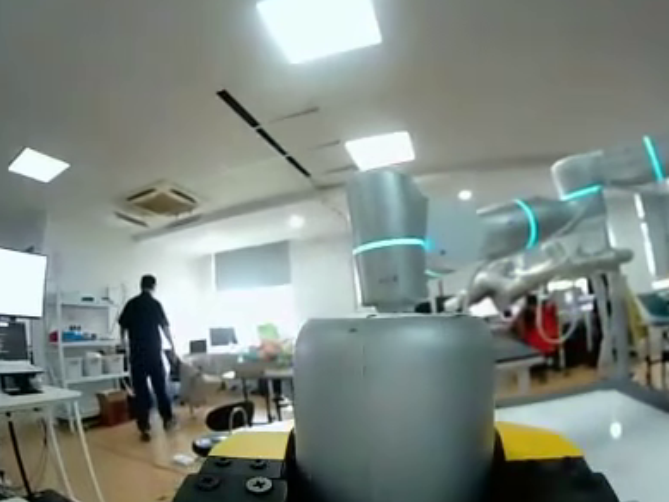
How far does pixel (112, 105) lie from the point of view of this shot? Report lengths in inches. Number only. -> 87.4
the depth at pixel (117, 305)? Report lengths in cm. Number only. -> 435.6
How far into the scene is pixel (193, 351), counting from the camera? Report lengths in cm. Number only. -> 504.0
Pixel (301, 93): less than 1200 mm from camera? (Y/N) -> N.
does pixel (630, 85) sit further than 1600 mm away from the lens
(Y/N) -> Y.
